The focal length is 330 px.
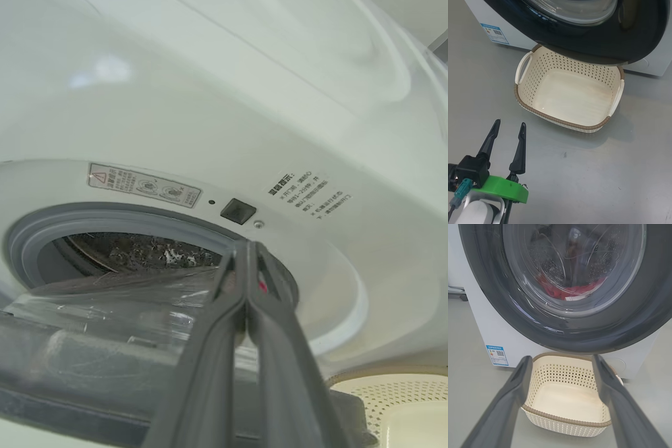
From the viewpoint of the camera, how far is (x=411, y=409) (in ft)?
1.59

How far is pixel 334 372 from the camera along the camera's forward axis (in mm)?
471

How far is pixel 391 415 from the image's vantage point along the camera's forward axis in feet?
1.65

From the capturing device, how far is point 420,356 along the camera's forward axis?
1.320ft

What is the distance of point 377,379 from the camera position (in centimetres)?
44.4

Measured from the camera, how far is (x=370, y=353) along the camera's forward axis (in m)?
0.39

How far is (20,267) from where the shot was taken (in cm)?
34.2

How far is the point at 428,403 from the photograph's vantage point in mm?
466

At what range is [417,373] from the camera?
38.2cm
